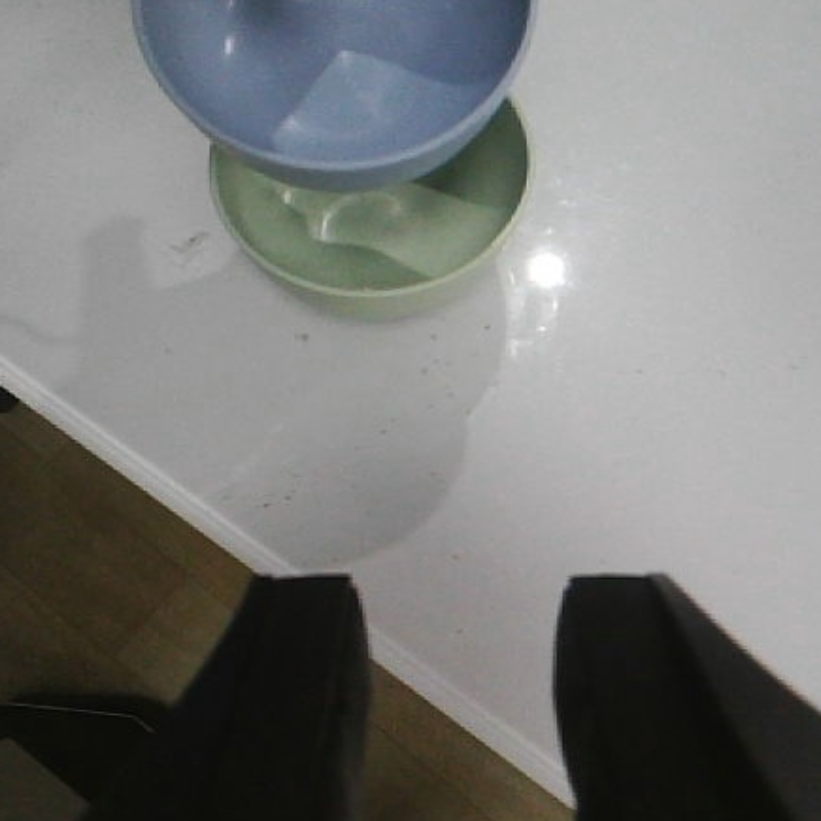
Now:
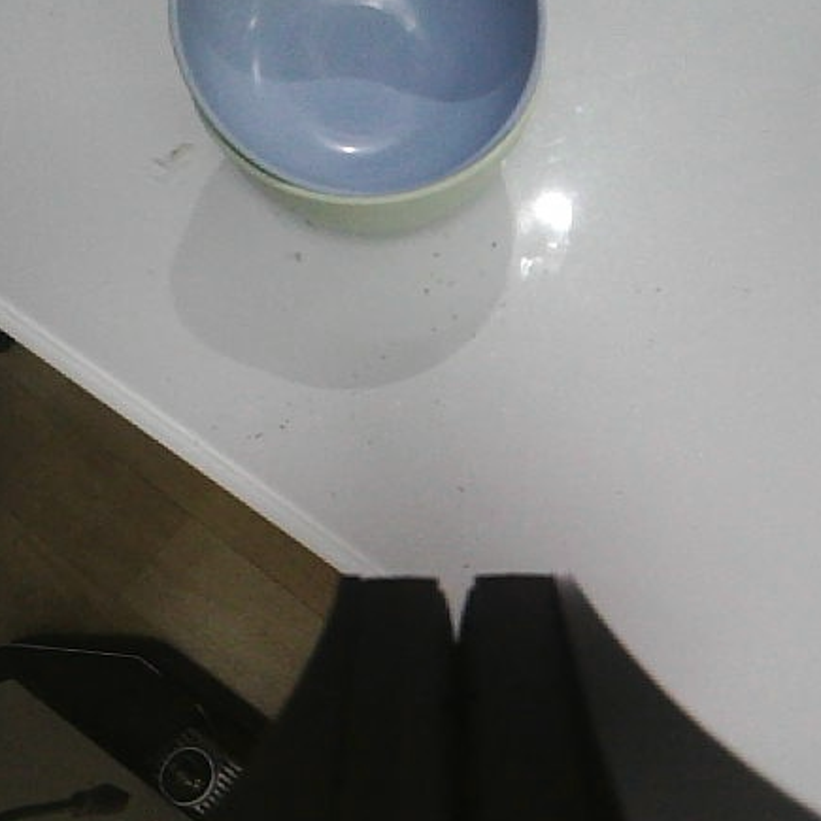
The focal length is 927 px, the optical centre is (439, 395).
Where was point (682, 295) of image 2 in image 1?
[661, 376]
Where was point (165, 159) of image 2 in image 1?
[182, 246]
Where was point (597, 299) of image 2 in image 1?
[582, 379]
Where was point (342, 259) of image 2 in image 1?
[346, 340]
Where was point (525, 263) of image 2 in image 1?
[516, 345]
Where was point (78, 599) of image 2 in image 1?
[75, 658]
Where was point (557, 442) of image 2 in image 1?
[545, 513]
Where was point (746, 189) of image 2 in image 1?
[720, 278]
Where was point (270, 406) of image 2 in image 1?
[277, 478]
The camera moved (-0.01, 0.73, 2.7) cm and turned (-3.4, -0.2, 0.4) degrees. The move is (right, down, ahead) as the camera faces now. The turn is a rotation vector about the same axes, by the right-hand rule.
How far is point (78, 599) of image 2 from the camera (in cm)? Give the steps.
Same point in image 1: (75, 658)
Lens distortion: small
Without the rotation = (75, 658) rotated by (3.4, 0.2, -0.4) degrees = (86, 602)
Disparity in x = 86 - 78 = 8 px, too small to triangulate
Depth ≈ 109.8 cm
